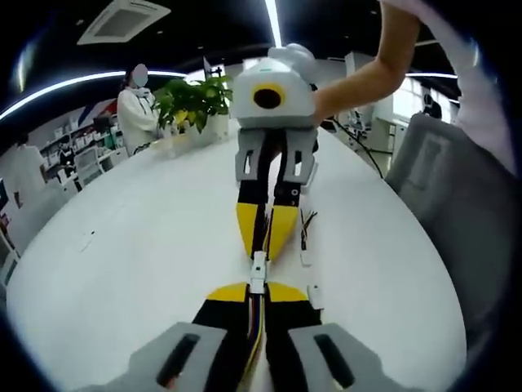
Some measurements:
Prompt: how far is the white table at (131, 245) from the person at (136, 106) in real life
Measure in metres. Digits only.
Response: 1.524

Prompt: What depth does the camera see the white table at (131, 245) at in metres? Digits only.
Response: 0.198

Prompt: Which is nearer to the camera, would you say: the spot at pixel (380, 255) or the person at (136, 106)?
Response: spot at pixel (380, 255)

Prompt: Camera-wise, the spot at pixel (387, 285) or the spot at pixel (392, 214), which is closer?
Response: spot at pixel (387, 285)

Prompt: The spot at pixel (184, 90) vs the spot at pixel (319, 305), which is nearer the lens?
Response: spot at pixel (319, 305)

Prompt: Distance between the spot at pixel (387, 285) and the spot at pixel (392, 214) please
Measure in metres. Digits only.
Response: 0.131

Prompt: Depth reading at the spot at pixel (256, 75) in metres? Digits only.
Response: 0.119

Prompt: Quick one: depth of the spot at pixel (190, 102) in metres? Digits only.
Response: 0.525

